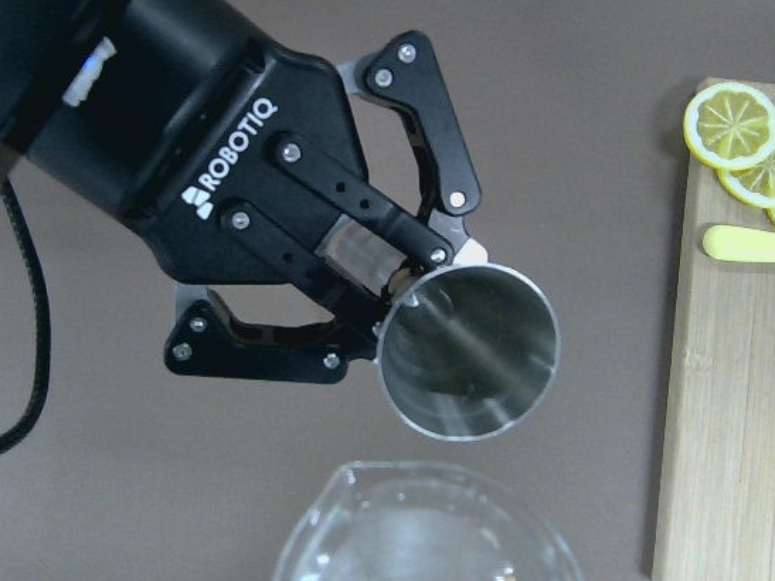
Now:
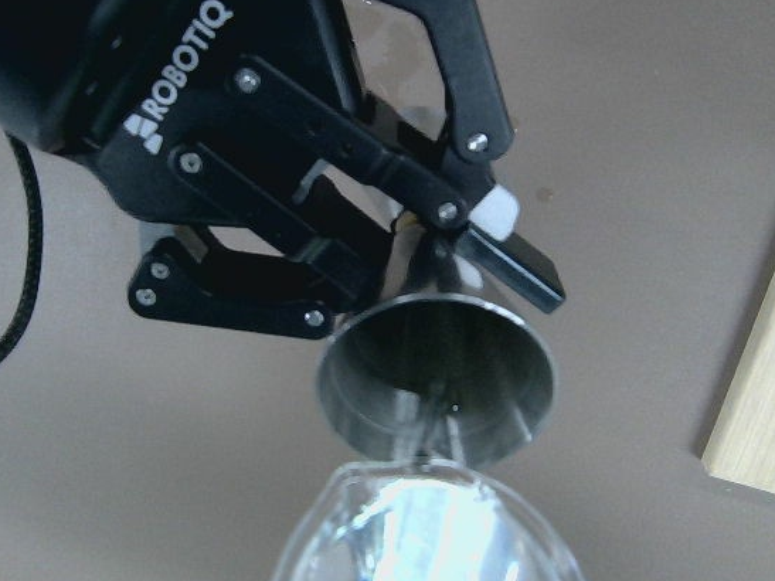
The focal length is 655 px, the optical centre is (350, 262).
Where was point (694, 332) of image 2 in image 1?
[618, 448]
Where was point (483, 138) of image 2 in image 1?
[461, 195]
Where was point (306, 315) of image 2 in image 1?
[324, 359]
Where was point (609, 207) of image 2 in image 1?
hidden
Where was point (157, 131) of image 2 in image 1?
[209, 199]
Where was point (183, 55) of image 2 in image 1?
[237, 139]
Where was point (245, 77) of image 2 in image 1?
[289, 150]
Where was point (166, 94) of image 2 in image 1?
[220, 169]
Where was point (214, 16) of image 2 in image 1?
[263, 110]
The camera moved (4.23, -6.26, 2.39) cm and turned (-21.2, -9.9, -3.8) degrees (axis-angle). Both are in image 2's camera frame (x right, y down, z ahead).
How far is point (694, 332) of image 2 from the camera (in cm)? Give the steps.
Same point in image 1: (618, 448)
Lens distortion: small
Corrected for the turn = (618, 448) rotated by (21.2, 9.9, 3.8) degrees = (742, 228)
Disparity in y = 228 - 332 = -104 px
Pixels from centre = 228 - 262 = -34 px
Depth = (focal length * move down - pixels from centre * move ahead) / disparity = (655 * (-6.26) - (-34) * 2.39) / (-104) = (-4100.3 - (-81.26)) / (-104) = -4019.04 / (-104) = 38.6 cm
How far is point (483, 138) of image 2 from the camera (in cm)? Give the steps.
Same point in image 1: (461, 195)
Lens distortion: small
Corrected for the turn = (461, 195) rotated by (21.2, 9.9, 3.8) degrees = (618, -70)
Disparity in y = -70 - 138 = -208 px
Pixels from centre = -70 - 262 = -332 px
Depth = (focal length * move down - pixels from centre * move ahead) / disparity = (655 * (-6.26) - (-332) * 2.39) / (-208) = (-4100.3 - (-793.48)) / (-208) = -3306.82 / (-208) = 15.9 cm
